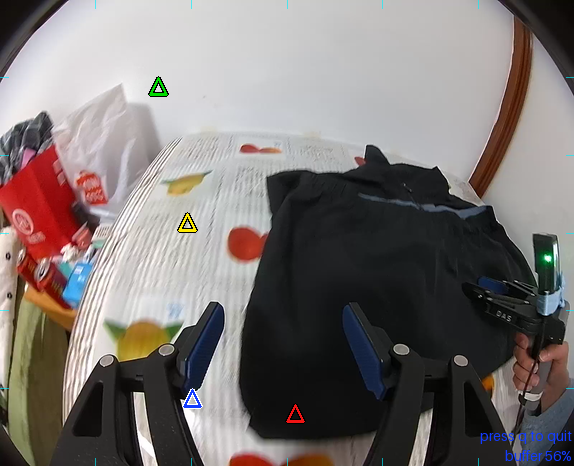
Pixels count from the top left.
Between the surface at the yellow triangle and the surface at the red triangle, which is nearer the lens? Looks like the surface at the red triangle.
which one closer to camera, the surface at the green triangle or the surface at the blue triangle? The surface at the blue triangle is in front.
